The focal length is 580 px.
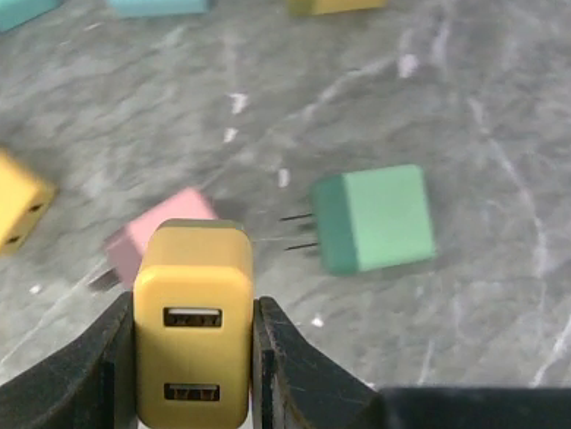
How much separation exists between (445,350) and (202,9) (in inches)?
7.38

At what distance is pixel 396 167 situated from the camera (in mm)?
243

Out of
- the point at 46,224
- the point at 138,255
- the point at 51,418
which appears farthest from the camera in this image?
the point at 46,224

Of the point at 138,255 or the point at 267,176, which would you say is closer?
the point at 138,255

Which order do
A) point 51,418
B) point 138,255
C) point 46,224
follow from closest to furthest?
point 51,418, point 138,255, point 46,224

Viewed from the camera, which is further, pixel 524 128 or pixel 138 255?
pixel 524 128

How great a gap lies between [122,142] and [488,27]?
17.5cm

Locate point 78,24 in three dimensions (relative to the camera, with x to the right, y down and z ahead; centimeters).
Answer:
(-9.9, -9.1, 26.9)

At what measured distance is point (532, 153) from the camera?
0.884 ft

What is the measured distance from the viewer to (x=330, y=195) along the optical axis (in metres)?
0.24

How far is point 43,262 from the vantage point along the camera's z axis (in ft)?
0.86

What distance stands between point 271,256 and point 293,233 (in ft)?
0.05

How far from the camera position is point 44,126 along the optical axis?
266 mm

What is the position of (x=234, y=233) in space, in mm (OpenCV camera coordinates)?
(-13, 5, 146)

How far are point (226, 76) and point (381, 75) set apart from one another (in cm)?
7.1

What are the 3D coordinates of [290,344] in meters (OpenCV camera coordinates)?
(0.001, 0.024, 0.108)

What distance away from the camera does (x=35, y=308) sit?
26.2 cm

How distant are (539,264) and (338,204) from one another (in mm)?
98

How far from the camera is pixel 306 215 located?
0.27 m

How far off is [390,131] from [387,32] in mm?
45

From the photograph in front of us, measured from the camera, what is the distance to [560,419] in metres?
0.03

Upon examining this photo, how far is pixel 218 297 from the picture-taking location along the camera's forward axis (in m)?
0.13

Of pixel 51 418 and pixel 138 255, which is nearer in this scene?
pixel 51 418
